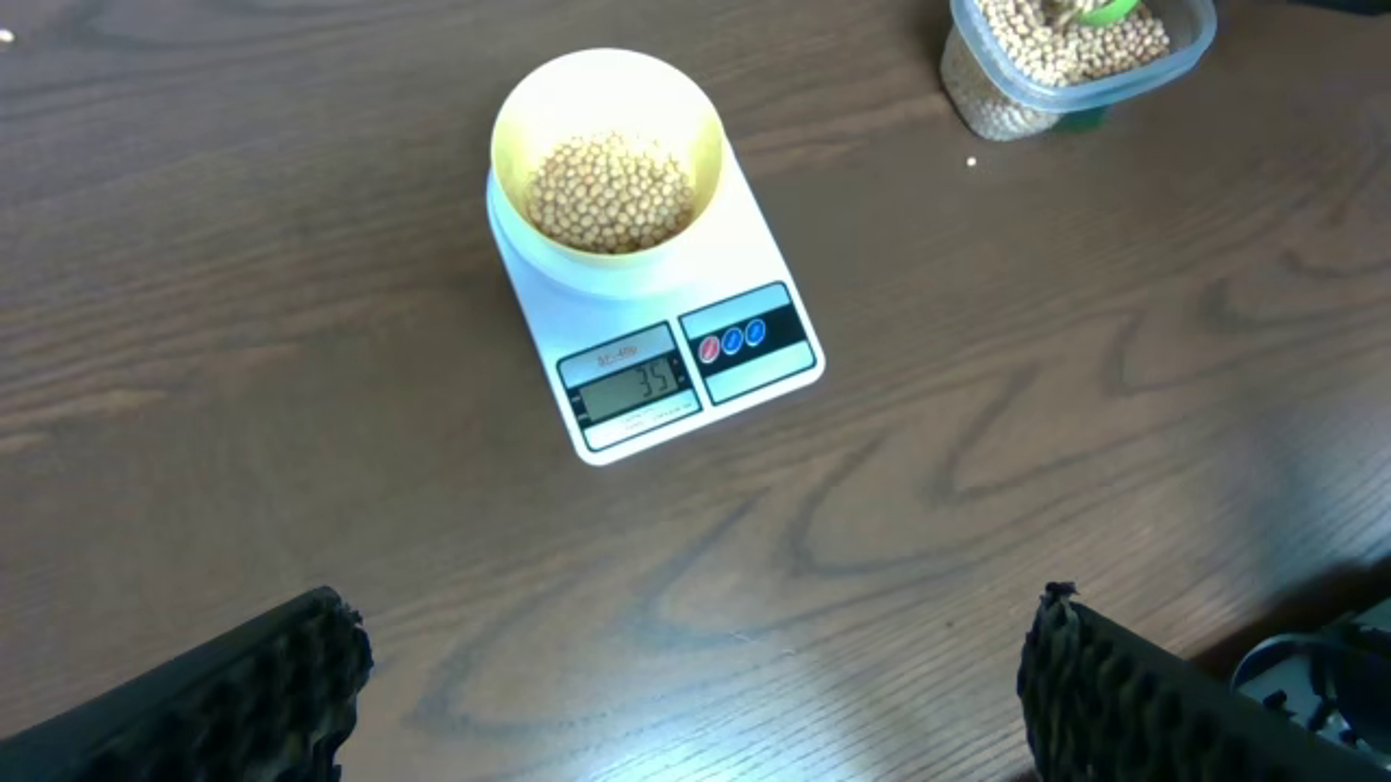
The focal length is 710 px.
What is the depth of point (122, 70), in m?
0.43
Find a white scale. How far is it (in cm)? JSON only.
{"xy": [650, 402], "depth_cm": 39.2}
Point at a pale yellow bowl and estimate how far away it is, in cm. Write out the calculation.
Position in the image: (605, 81)
Opposite edges: (492, 158), (722, 158)
Span in the image = 722 - 492 = 230 px
Physical span: about 11.8 cm
Depth = focal length * physical span / span in the image = 710 * 11.8 / 230 = 36.4 cm
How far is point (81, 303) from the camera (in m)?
0.39
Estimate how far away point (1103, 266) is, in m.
0.47
